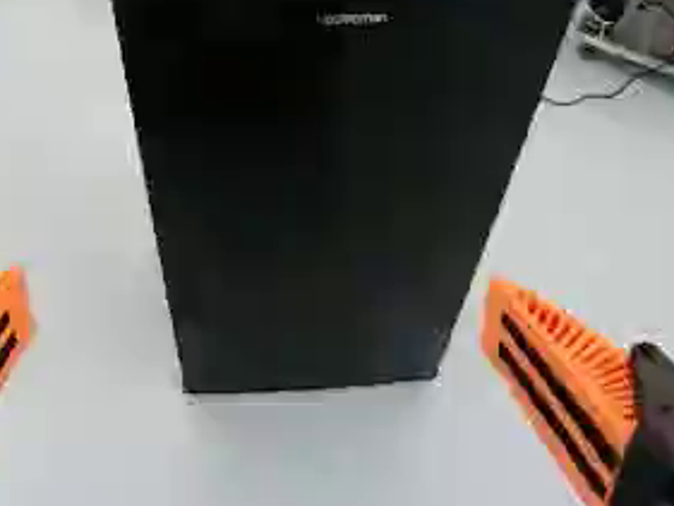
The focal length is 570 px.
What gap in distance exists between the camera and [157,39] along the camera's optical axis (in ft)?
1.695

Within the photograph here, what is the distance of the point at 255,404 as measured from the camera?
102.3cm

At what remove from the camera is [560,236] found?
136.2 cm

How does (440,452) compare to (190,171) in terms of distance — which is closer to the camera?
(190,171)

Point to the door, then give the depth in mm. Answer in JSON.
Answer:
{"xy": [337, 188], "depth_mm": 707}

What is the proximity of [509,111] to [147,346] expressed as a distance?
75.6cm

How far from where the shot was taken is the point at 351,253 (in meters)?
0.808

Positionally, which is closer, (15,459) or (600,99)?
(15,459)

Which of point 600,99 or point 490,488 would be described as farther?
point 600,99

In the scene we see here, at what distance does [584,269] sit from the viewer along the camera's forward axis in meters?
1.304

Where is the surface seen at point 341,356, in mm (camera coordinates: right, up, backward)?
(4, -166, -996)

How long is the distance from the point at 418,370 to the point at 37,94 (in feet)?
4.244

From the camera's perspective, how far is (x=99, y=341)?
105.6 cm

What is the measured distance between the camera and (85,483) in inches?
35.34

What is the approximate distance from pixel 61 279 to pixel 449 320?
759 millimetres

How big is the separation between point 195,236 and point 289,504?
0.452 m

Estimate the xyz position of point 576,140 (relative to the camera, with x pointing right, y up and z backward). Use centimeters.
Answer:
(64.2, 31.1, -161.0)

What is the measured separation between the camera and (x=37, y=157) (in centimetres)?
136.2
